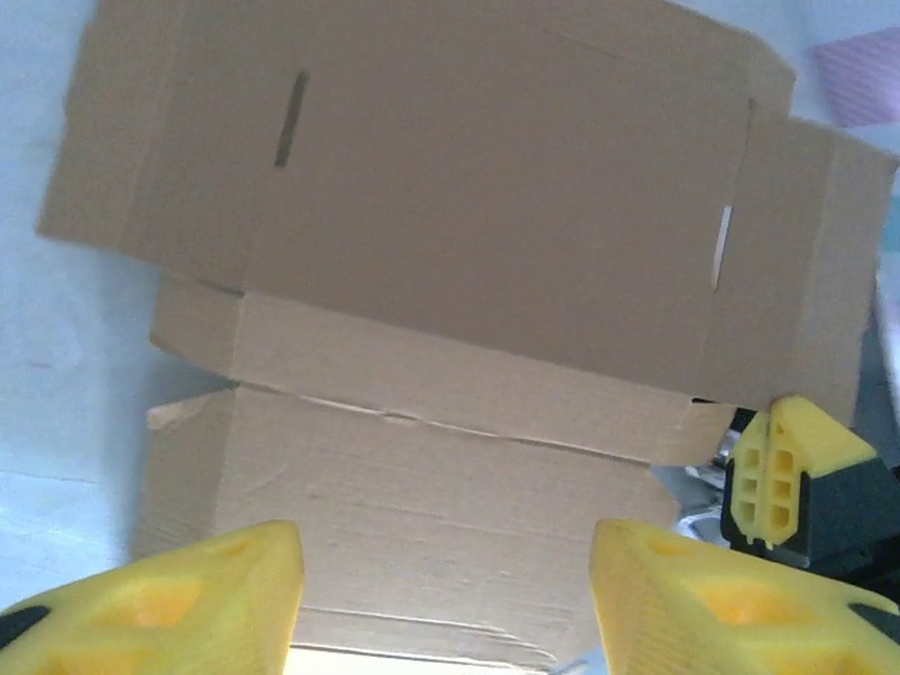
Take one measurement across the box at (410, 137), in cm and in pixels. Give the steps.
Actual size ≈ 35.1 cm
Endpoints: (79, 62), (874, 243)
Size in the image = √((874 − 79)² + (243 − 62)²) = 815 px
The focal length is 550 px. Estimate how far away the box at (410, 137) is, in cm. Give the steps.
Depth = focal length × actual size / size in the image = 550 × 35.1 / 815 = 23.7 cm
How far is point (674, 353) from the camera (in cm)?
24.2
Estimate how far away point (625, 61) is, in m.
0.231
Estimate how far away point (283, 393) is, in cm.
23.1
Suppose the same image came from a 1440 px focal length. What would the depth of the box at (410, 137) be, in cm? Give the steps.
Depth = focal length × actual size / size in the image = 1440 × 35.1 / 815 = 62.0 cm
